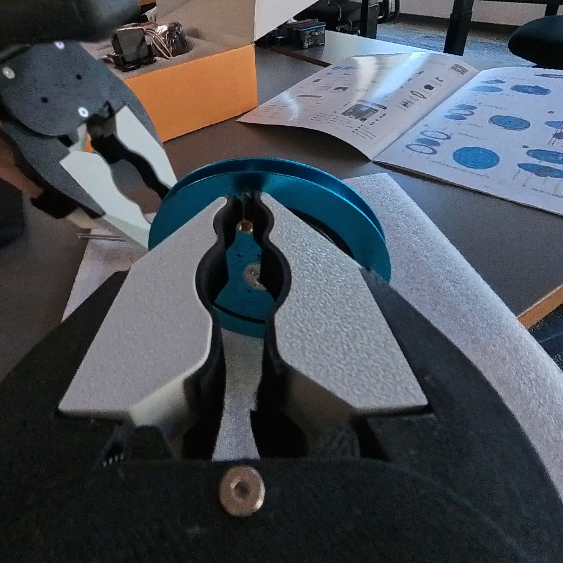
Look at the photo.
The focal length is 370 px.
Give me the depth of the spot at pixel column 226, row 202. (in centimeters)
approximately 12.1 cm
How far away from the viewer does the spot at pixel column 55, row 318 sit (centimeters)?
approximately 25.7 cm
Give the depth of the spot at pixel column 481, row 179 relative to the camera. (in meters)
approximately 0.341 m
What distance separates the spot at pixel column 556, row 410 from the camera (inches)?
approximately 8.0 in
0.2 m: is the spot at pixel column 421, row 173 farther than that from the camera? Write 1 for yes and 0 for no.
1
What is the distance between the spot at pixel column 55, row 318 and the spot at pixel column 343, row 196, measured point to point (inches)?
approximately 8.7 in
